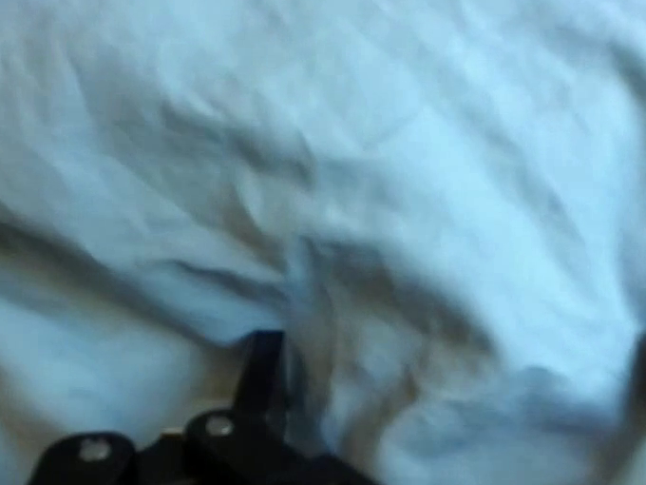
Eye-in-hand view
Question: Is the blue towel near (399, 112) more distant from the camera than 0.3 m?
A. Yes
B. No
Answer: B. No

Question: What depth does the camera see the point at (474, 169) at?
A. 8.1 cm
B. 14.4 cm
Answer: B. 14.4 cm

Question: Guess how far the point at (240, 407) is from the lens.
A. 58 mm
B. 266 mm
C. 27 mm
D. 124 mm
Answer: D. 124 mm

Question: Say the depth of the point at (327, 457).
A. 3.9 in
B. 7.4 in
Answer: A. 3.9 in

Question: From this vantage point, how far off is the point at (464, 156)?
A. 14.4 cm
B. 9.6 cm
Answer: A. 14.4 cm

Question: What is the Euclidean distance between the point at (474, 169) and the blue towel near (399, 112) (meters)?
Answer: 0.020 m.

